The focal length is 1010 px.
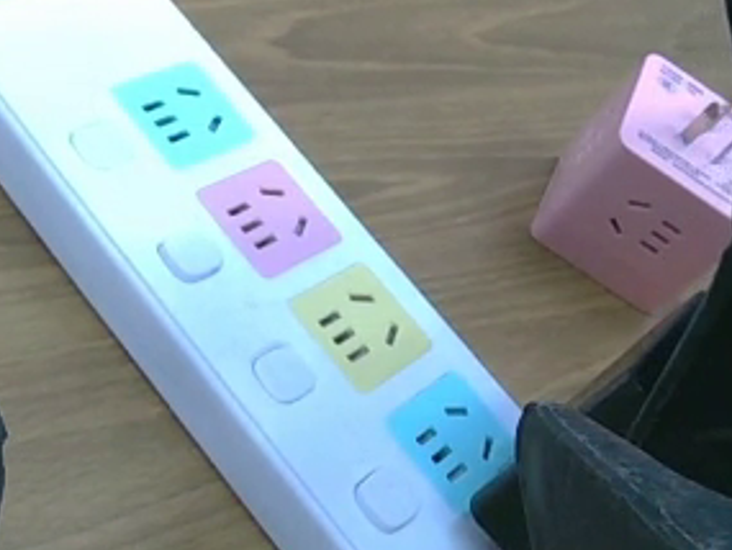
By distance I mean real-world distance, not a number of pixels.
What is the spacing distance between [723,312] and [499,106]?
262 mm

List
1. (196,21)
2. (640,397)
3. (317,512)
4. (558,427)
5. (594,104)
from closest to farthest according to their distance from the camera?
(558,427)
(640,397)
(317,512)
(196,21)
(594,104)

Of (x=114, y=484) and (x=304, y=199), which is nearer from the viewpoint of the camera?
(x=114, y=484)

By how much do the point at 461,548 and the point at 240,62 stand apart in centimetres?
20.0

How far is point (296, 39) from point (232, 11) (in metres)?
0.027

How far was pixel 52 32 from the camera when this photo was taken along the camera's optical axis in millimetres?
293

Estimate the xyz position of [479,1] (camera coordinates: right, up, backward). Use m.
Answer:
(0.051, 0.125, -0.468)

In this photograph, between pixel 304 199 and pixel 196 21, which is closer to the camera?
pixel 304 199

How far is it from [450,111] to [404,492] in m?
0.197

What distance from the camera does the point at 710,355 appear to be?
0.182 meters

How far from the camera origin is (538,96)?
445 millimetres

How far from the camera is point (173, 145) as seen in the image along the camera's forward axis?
28.9cm

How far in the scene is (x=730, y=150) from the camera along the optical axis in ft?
1.205

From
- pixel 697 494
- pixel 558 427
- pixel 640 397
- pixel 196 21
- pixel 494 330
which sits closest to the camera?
pixel 697 494

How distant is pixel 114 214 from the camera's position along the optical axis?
0.266 meters

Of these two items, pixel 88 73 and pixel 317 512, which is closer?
pixel 317 512

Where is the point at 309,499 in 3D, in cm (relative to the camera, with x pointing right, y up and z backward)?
(-1.4, -5.5, -24.5)

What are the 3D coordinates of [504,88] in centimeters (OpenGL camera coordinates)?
(5.8, 7.9, -43.6)

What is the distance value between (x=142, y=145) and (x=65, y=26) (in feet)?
0.154

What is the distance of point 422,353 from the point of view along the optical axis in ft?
0.941

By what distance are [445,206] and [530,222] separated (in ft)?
0.125

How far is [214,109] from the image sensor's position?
30.4cm

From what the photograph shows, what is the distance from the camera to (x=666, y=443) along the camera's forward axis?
194mm
